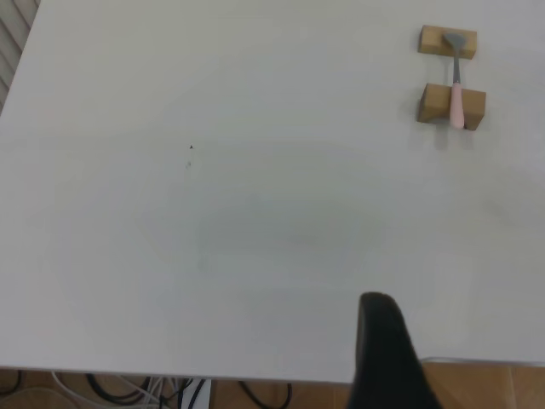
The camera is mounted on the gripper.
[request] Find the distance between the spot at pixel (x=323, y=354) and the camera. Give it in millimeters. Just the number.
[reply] 469
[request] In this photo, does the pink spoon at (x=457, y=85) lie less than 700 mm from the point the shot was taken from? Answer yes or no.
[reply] Yes.
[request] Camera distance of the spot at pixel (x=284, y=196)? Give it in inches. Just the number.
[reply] 21.2
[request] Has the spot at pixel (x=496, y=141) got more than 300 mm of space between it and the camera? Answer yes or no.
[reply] Yes.
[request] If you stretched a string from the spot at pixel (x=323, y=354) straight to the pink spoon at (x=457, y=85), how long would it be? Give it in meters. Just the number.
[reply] 0.307
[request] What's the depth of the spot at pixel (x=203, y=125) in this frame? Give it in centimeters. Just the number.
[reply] 58.0
